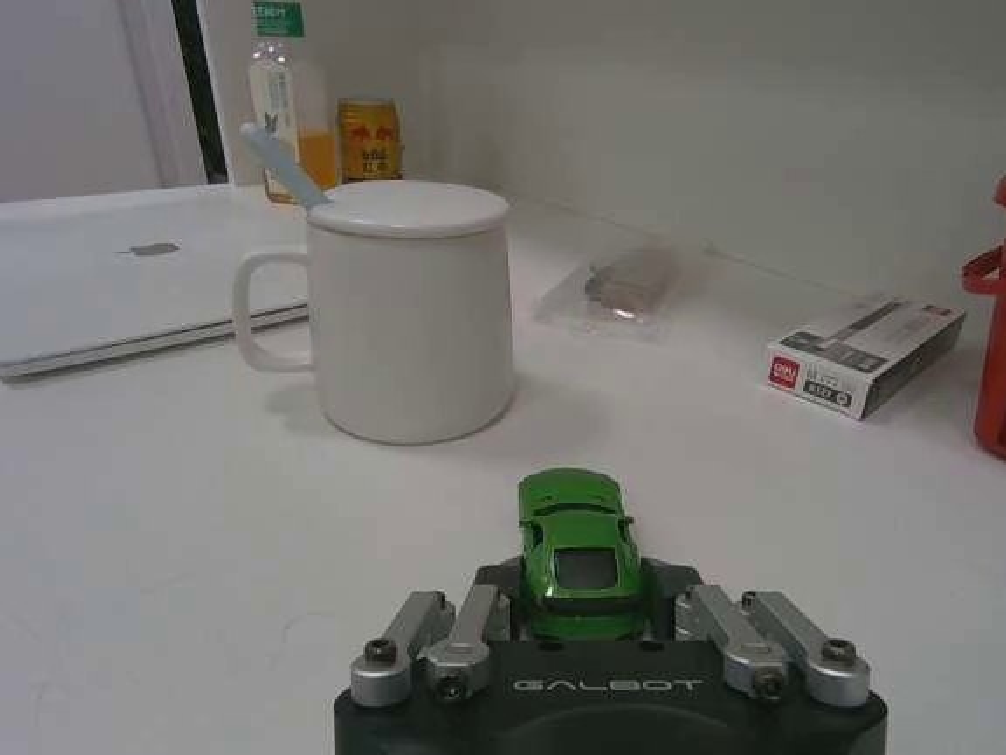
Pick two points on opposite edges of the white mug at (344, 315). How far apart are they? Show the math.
Real span ~ 11.7 cm
Edge pixels: (237, 321), (511, 307)
Span in pixels = sqrt((511 - 237)**2 + (321 - 307)**2) = 274 px
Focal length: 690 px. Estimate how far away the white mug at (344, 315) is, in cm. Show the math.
Distance from the camera = focal length * real span / span in pixels = 690 * 11.7 / 274 = 29.5 cm
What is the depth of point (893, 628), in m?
0.216
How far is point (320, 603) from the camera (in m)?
0.215
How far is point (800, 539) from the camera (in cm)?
25.4
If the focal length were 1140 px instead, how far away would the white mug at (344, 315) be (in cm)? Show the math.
Distance from the camera = focal length * real span / span in pixels = 1140 * 11.7 / 274 = 48.7 cm
